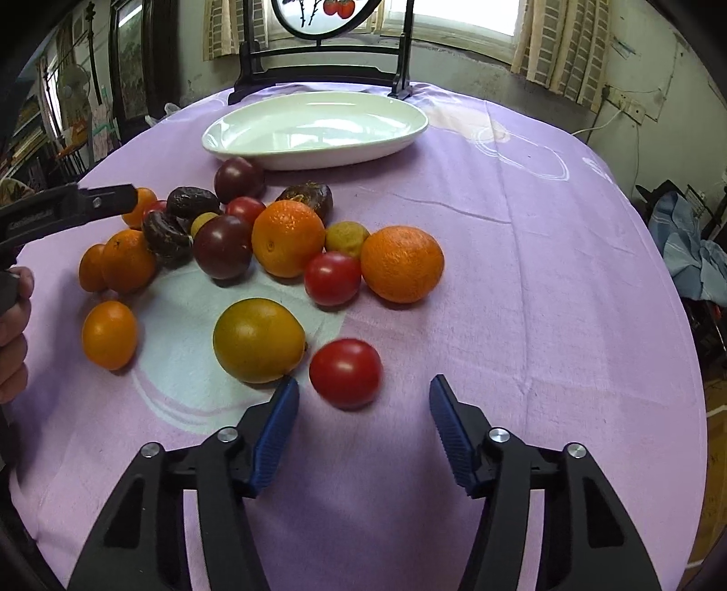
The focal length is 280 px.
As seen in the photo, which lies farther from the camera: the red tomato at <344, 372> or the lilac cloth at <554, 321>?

The lilac cloth.

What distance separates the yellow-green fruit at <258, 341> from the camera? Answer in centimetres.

About 10.3 cm.

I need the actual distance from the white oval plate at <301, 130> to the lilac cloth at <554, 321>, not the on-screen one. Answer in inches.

About 13.0 in.

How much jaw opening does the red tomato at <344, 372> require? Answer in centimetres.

About 2.9 cm.

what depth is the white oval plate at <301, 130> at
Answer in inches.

About 11.2 in.

